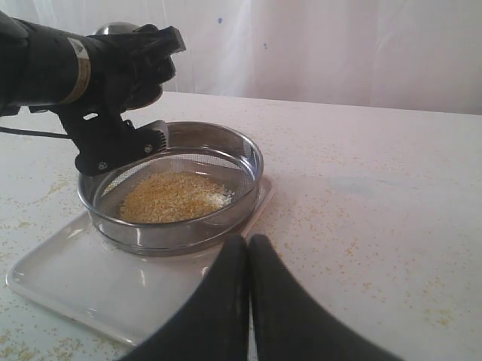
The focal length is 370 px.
Prompt: If the hand keeps moving straight where it points, how far until the fingertips are level with the sieve located at (250, 159), in centimeters?
Response: 32.8cm.

Prompt: Does the sieve located at (250, 159) appear on the right-hand side relative to the gripper? Yes or no?
Response: Yes.

